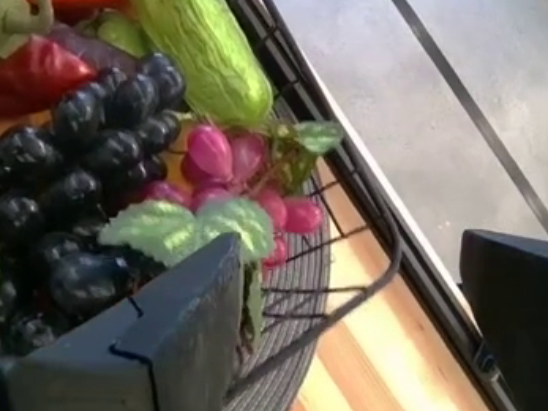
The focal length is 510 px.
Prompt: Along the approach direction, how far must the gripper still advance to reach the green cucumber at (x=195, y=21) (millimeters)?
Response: About 166 mm

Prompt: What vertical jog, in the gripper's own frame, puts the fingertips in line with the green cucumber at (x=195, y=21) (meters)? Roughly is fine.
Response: Up 0.03 m

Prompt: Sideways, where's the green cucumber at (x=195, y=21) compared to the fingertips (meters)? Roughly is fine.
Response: Left 0.07 m

